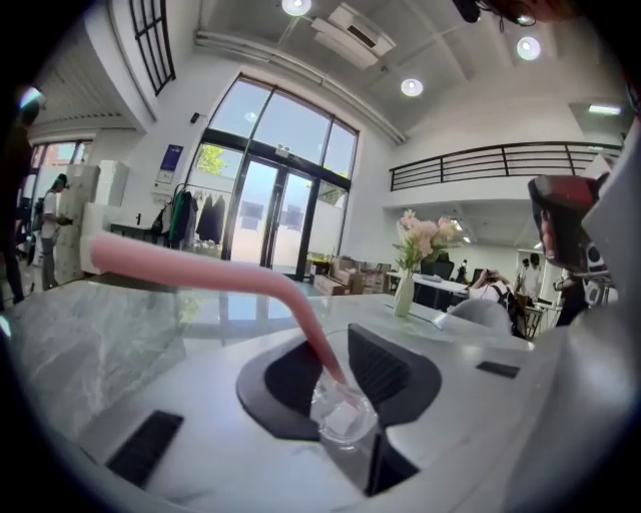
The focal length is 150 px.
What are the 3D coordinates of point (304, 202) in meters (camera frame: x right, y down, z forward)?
(-0.471, -1.201, 3.464)

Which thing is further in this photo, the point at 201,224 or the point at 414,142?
the point at 414,142

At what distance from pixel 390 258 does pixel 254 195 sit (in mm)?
4445

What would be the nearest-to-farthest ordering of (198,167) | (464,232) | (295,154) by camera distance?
(198,167)
(295,154)
(464,232)

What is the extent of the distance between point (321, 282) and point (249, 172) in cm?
274.0

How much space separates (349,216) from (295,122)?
9.092ft

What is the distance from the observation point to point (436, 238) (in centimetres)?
41.0

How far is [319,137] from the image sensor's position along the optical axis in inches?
133.39

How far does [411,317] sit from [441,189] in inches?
155.86

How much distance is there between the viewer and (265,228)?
310.6 cm

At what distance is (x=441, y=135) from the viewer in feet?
9.687

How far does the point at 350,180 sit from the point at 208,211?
136.11 inches

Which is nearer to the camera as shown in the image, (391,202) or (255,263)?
(255,263)

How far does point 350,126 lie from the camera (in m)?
3.686

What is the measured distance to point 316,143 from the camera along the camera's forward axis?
3.369m

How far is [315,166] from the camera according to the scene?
339.3 centimetres

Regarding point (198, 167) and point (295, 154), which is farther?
point (295, 154)

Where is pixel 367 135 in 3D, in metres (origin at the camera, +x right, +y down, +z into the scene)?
(1.248, -3.490, 3.727)

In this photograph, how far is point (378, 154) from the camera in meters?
4.037

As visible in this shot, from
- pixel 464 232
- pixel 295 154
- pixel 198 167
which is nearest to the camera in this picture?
pixel 198 167

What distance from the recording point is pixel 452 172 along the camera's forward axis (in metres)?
2.864

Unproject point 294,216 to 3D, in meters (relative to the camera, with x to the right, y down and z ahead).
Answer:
(-0.687, -0.842, 3.387)

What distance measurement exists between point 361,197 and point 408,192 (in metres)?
1.400
